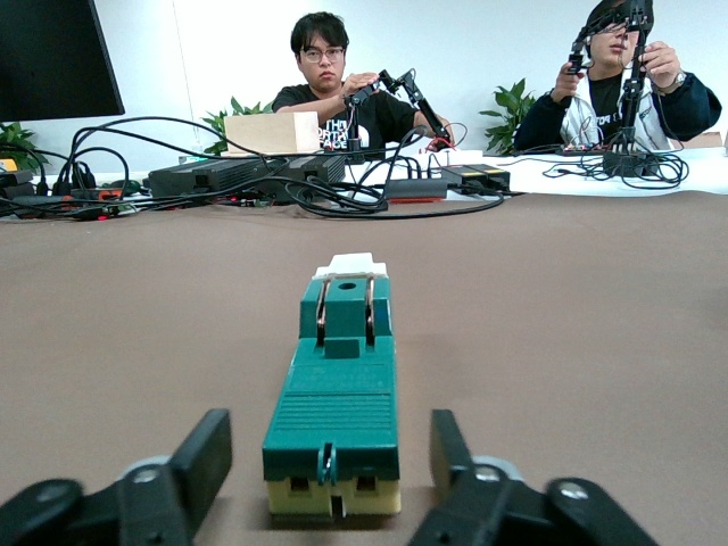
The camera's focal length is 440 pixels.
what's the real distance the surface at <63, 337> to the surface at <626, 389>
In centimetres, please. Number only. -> 32.9
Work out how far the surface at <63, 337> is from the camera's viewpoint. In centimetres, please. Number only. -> 28.5
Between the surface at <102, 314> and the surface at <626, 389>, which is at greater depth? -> surface at <102, 314>
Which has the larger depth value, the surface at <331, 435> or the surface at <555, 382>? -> surface at <555, 382>
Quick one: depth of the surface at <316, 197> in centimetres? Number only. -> 63.8
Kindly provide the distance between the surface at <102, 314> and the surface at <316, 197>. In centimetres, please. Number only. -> 37.1
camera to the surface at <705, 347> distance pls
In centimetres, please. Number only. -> 23.5
